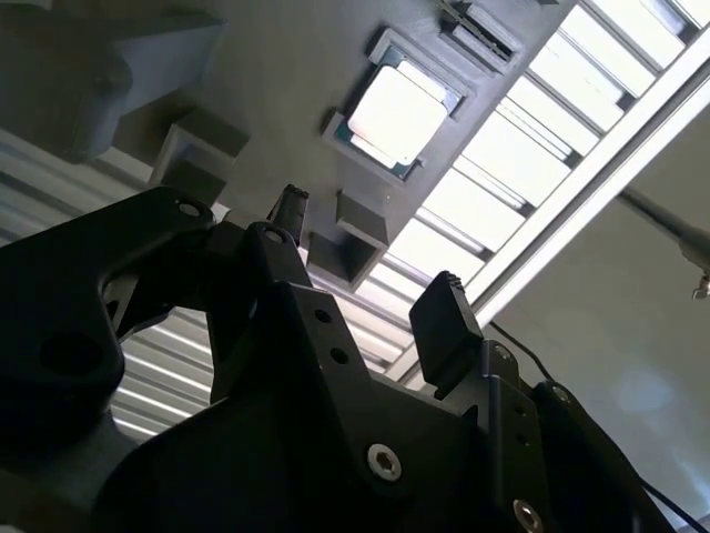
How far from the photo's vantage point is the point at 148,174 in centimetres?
26.5

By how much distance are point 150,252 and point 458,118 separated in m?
0.199

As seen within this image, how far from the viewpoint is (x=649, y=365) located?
42.61 inches

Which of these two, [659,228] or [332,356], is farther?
[659,228]

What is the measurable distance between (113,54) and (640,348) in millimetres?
1203

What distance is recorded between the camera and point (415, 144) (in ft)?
0.781

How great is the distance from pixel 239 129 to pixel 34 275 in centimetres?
19.7

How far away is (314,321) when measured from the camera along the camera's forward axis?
8.3 cm

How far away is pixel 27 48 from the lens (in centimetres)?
10.0

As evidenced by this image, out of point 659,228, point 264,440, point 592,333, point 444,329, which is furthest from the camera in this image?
point 592,333

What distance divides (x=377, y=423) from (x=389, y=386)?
20 mm

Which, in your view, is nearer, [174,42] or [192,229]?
[192,229]

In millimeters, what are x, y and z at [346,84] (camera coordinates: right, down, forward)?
(-4, -97, 235)

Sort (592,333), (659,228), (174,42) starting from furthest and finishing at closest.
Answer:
1. (592,333)
2. (659,228)
3. (174,42)

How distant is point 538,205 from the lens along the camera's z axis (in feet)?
0.931

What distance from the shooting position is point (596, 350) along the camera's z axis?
1.053m

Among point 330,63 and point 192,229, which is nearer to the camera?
point 192,229

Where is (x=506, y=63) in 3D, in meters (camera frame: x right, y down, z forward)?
(0.073, -0.097, 0.209)

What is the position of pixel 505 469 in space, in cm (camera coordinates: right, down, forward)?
(2.6, 3.4, 7.4)

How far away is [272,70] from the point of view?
23.1 centimetres

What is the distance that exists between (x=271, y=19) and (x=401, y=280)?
179 mm

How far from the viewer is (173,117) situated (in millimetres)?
243

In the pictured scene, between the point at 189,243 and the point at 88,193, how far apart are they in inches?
8.77
